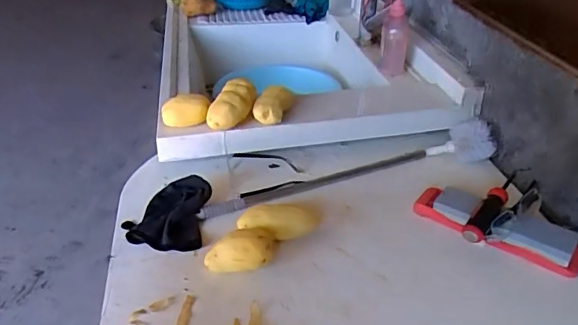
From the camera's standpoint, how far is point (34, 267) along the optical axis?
1.794 meters

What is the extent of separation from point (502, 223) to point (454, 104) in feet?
0.966

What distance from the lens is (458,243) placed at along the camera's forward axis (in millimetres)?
730

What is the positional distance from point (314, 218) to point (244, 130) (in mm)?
230

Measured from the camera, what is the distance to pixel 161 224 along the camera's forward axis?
30.02 inches

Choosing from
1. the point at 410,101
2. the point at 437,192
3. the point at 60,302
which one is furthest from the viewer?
the point at 60,302

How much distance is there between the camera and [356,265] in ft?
2.300

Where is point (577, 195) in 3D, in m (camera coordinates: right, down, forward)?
(0.423, 0.049, 0.723)

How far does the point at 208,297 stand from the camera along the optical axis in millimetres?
660

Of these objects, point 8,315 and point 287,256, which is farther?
point 8,315

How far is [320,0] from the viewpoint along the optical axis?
1427mm

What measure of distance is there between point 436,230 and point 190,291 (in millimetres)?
384

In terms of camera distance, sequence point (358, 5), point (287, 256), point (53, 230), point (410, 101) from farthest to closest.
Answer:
point (53, 230) > point (358, 5) > point (410, 101) > point (287, 256)

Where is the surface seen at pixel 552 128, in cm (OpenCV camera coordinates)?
(41.4, -5.4, 77.4)

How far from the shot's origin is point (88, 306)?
1.653m

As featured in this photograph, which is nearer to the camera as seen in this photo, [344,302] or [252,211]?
[344,302]

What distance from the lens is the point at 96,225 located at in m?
1.904

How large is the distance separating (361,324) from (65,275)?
4.754ft

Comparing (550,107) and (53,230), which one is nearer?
(550,107)

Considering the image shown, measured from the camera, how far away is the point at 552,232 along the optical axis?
27.09 inches

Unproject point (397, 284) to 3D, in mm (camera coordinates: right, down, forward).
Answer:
(151, 171, 677)

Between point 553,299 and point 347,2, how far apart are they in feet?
3.740

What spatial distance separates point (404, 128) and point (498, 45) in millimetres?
220
